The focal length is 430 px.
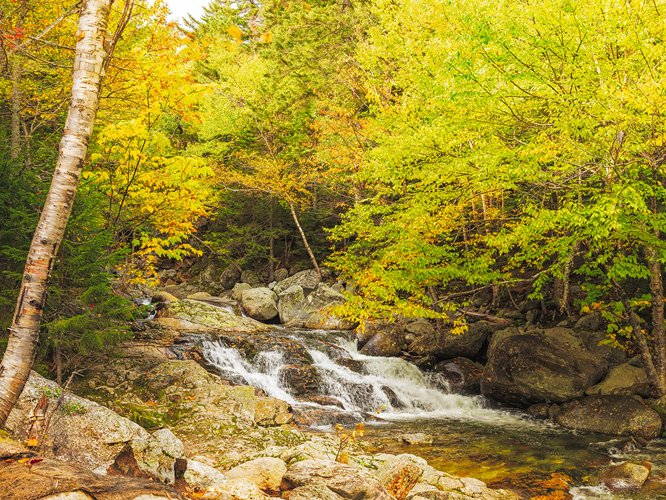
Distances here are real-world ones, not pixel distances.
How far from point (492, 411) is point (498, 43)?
8.76 meters

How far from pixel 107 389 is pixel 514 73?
8.56m

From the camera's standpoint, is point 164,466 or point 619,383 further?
point 619,383

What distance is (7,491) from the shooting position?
2.90 meters

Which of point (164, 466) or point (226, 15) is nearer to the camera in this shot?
point (164, 466)

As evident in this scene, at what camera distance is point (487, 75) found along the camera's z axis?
22.0ft

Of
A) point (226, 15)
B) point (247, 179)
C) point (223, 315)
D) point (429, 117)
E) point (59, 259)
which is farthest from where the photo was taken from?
point (226, 15)

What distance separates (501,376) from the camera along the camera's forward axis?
1100 cm

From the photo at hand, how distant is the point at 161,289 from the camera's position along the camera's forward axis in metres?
23.4

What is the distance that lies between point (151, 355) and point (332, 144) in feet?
35.2

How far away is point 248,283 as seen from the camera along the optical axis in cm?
2332

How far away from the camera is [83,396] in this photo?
713 centimetres

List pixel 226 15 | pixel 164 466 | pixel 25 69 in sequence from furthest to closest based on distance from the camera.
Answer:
pixel 226 15, pixel 25 69, pixel 164 466

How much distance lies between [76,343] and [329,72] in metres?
14.4

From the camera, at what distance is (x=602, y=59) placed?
22.9 ft

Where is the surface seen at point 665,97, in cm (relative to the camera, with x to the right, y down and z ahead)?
(384, -176, 499)

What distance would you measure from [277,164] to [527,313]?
39.0ft

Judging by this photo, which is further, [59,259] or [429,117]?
[429,117]

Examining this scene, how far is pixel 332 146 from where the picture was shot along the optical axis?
56.2ft

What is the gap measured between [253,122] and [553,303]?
49.6 feet

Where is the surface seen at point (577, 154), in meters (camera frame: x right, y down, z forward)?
(3.76, -1.47, 6.65)

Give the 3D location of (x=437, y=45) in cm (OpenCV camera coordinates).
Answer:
(191, -374, 792)

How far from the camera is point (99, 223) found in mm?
7272
